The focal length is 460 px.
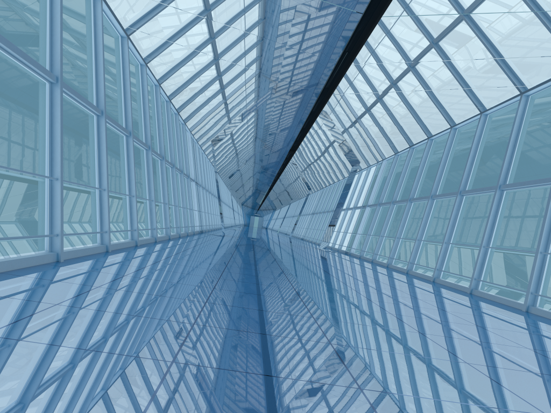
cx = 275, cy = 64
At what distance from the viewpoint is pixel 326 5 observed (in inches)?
244

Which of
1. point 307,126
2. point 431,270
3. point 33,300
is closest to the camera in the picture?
point 33,300

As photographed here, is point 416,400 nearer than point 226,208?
Yes

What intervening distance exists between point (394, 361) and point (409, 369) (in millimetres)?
167

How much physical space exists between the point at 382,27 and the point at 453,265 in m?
27.2

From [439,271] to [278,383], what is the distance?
410 inches

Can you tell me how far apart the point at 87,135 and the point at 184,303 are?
2518cm

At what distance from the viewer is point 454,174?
107 feet

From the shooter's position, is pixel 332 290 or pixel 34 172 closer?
pixel 332 290

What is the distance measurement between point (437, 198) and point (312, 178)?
16.6m

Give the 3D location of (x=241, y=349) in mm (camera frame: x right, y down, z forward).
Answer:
(-210, 1779, 2839)

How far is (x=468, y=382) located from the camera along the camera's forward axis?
2847 mm

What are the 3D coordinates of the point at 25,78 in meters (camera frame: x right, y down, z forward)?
(-18.57, 1.05, 33.85)

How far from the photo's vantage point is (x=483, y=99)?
11131 mm

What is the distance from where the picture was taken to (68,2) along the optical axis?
37819 mm

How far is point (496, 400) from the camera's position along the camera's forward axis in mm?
2553

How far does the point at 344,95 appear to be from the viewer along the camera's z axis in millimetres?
9987

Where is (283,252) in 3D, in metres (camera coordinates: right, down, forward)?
(0.27, 6.05, 14.66)

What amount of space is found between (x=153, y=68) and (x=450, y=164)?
27.0 m

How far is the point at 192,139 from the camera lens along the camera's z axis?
2379 cm

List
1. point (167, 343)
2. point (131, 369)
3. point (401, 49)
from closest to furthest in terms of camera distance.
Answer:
point (131, 369)
point (167, 343)
point (401, 49)

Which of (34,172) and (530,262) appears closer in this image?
(34,172)

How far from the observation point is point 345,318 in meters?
4.43
